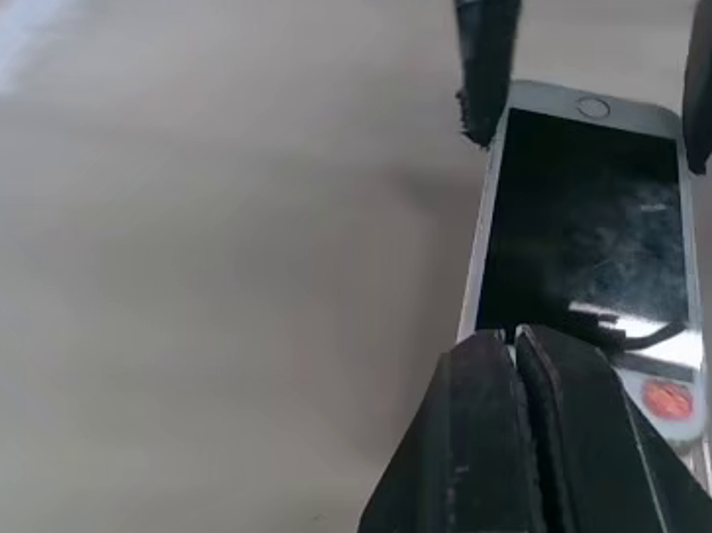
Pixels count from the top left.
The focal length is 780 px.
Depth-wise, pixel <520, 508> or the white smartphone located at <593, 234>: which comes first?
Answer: Pixel <520, 508>.
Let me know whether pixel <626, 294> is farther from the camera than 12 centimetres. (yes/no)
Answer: Yes.
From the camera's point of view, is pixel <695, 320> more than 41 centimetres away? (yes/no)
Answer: No.
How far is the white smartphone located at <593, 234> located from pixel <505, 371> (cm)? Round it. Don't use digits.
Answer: Thirteen centimetres.
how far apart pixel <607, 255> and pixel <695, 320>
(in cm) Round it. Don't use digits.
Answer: Three centimetres.
